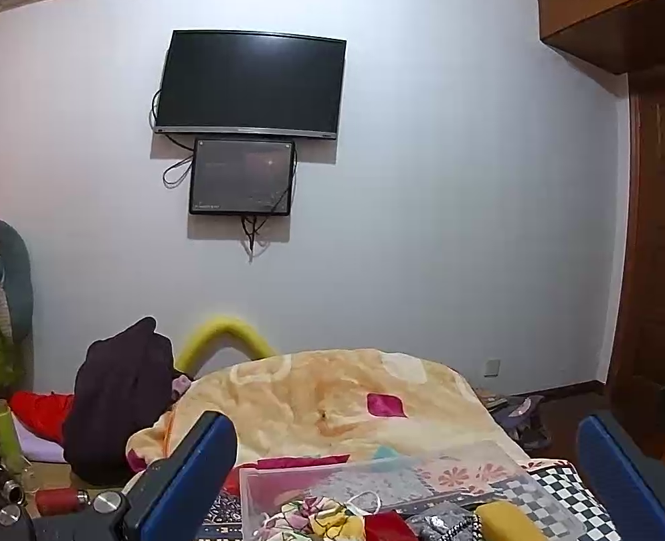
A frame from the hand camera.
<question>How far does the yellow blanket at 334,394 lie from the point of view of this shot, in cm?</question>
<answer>around 88.9 centimetres</answer>
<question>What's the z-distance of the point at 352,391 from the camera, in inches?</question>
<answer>around 35.5 inches</answer>
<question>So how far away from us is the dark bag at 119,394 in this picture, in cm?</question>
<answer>around 80.8 centimetres</answer>
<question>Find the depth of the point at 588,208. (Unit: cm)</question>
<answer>around 199.4 centimetres</answer>
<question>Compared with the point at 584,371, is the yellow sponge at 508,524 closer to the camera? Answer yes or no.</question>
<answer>yes</answer>
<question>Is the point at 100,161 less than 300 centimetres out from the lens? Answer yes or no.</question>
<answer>yes</answer>
